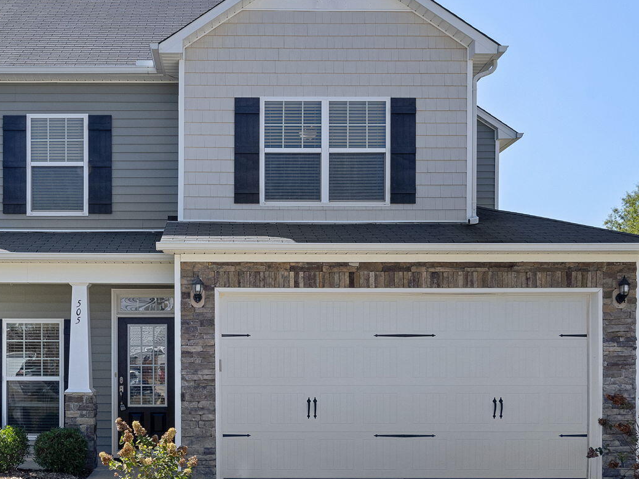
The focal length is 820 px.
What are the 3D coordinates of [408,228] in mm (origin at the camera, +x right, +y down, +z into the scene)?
(1178, -148, 11042)

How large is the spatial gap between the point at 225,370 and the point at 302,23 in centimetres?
495

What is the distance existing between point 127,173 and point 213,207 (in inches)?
75.8

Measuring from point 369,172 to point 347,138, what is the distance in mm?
569

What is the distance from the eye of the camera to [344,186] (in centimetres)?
1153

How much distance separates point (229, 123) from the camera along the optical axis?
11.4 m

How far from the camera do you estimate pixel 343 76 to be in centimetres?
1157

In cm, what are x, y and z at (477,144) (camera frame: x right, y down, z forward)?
(270, -163, 1434)

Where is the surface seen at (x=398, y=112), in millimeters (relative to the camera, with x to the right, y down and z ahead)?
(1086, -1777, 11586)

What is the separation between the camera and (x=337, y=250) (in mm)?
9914

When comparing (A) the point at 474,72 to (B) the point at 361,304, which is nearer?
(B) the point at 361,304

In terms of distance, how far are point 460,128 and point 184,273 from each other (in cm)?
448

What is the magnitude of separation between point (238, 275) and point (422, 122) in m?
3.57

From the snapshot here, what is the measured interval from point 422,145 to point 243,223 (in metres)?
2.72

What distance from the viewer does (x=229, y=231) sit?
1070cm

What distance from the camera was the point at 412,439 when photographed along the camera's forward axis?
1029 centimetres

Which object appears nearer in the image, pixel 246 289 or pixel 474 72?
pixel 246 289

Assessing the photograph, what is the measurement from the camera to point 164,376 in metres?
12.0

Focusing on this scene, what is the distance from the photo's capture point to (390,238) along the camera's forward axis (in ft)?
33.7

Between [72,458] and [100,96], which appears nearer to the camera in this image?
[72,458]

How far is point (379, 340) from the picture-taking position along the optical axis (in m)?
10.3
